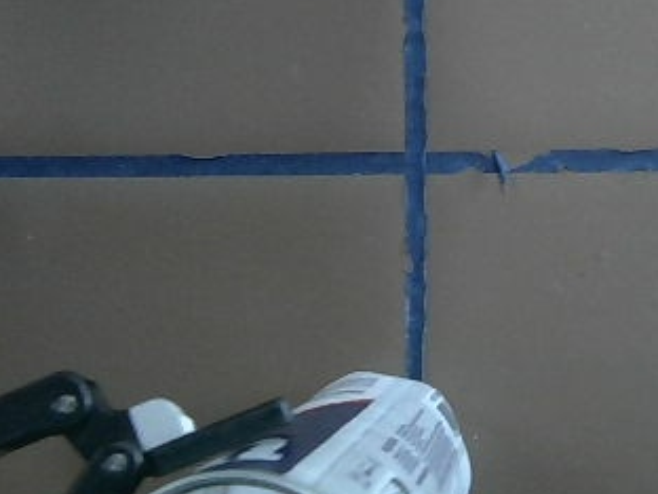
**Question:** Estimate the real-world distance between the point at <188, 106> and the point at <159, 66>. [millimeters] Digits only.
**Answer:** 23

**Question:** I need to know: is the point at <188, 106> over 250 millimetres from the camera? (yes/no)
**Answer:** yes

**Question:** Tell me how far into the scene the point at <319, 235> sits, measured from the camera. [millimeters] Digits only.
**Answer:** 432

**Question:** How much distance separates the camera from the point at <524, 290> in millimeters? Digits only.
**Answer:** 412

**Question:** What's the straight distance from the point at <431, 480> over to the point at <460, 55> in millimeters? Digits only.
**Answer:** 202

